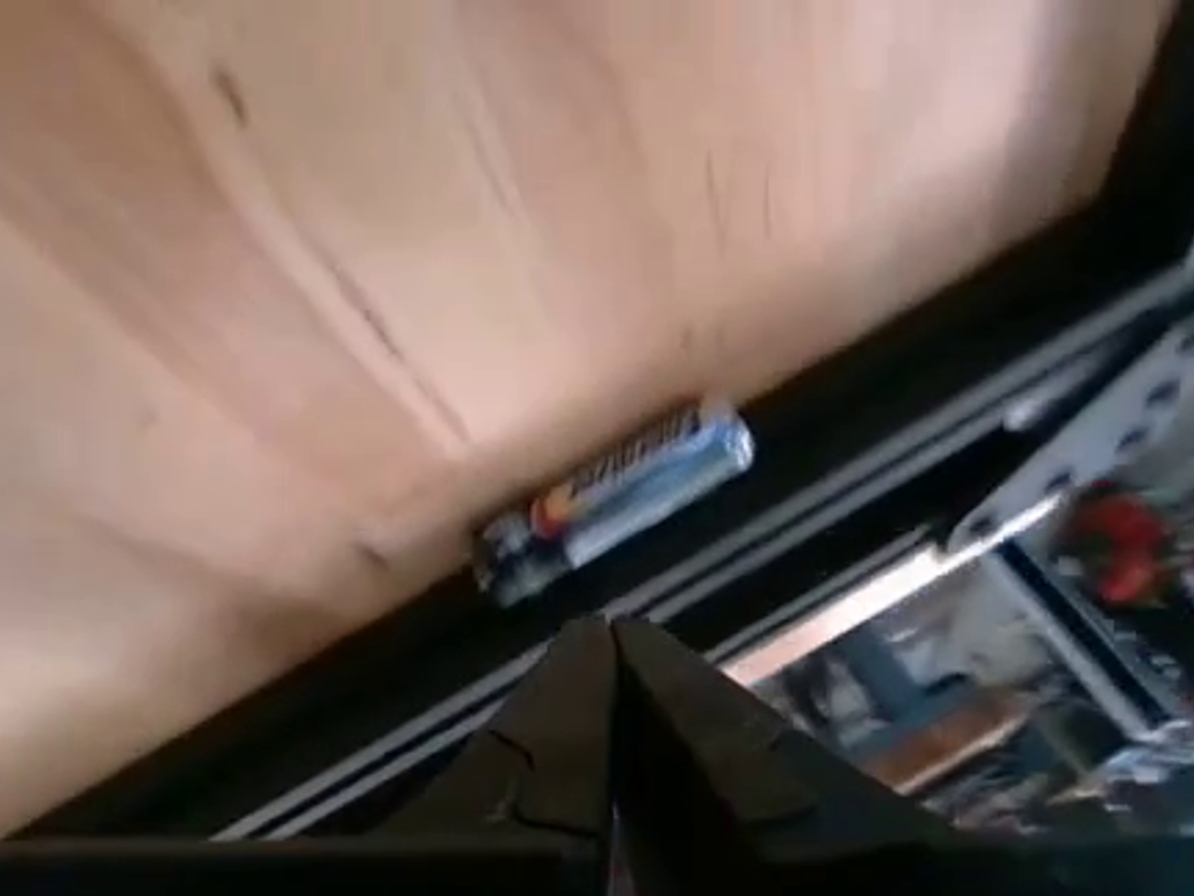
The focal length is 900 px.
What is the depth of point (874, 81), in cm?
11.0
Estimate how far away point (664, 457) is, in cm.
14.6
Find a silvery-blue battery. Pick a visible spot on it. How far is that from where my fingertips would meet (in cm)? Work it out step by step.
Where the fingertips would meet: pixel (620, 651), depth ~ 10.9 cm
Silvery-blue battery: pixel (686, 454), depth ~ 14.6 cm
Ahead = object depth - fingertip depth = 14.6 - 10.9 = 3.7 cm
Right of the fingertips ~ 1.4 cm
Down from the fingertips ~ -2.6 cm
Straight-line distance = sqrt(ahead**2 + right**2 + down**2) = sqrt(3.7**2 + 1.4**2 + (-2.6)**2) = 4.7 cm
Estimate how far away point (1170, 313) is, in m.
0.161
